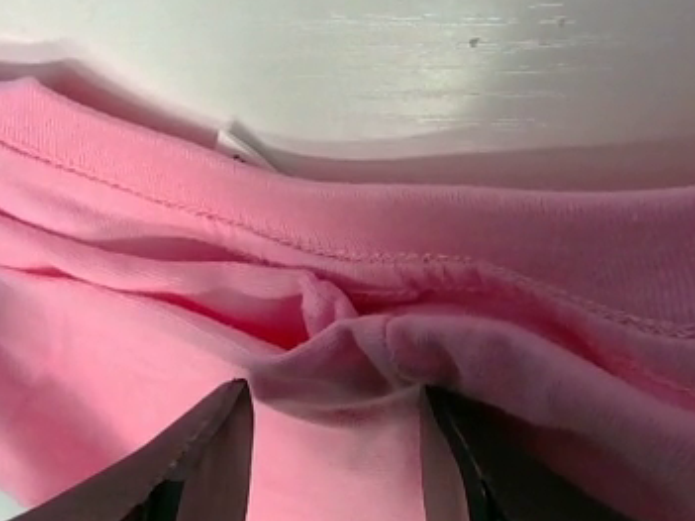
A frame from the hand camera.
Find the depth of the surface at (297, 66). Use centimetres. I'd estimate 11.8cm.
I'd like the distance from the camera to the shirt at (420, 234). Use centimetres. 11.8cm, roughly.
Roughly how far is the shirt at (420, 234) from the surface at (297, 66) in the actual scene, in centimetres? It comes to 3.1cm.
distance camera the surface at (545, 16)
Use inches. Around 3.7in.
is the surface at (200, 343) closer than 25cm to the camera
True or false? true
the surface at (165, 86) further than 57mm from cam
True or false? true
